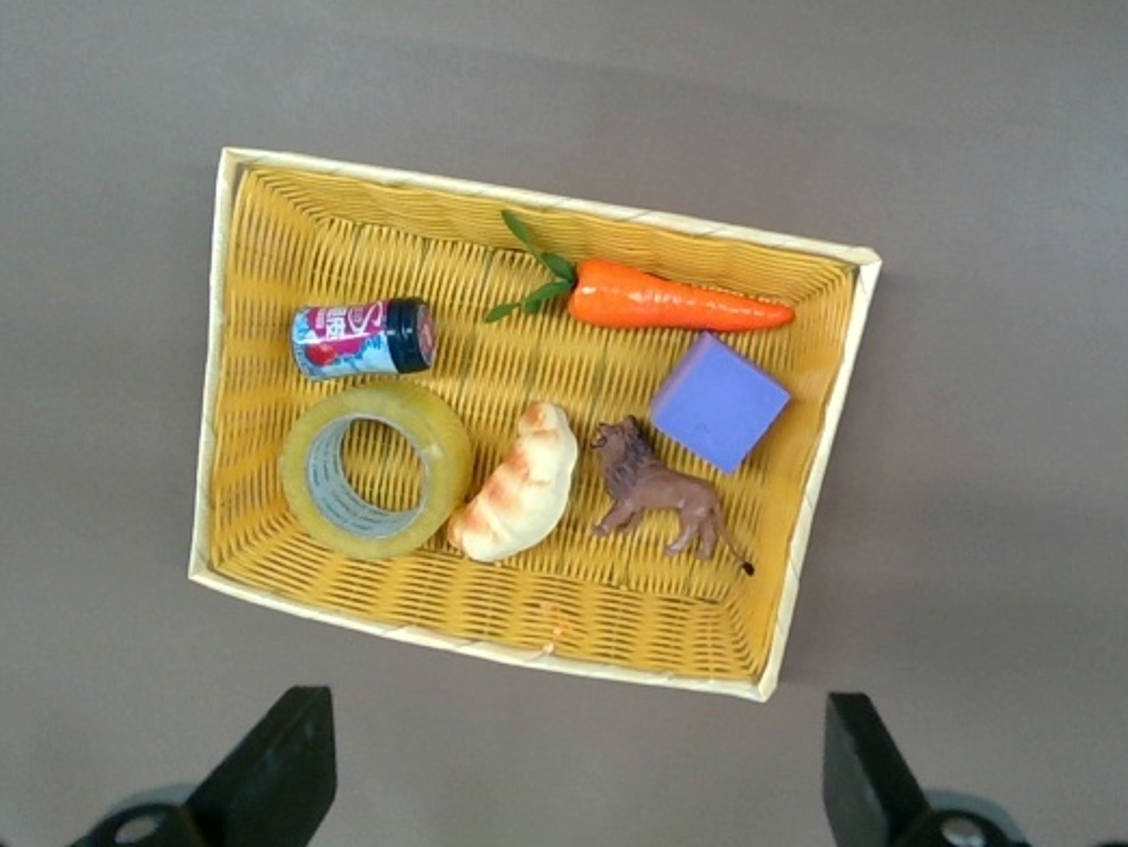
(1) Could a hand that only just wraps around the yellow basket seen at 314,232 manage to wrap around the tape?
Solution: Yes.
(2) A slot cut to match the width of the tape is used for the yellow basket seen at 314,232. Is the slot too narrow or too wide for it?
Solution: Too narrow.
